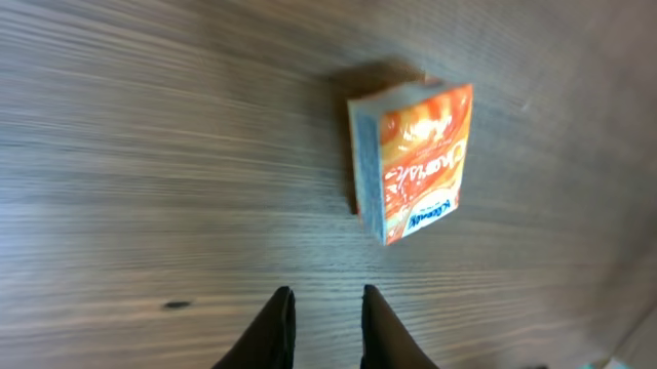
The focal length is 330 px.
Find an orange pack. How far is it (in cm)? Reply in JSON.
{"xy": [412, 119], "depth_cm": 12.7}
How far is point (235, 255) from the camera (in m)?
0.161
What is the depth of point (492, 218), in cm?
25.0
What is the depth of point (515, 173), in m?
0.236
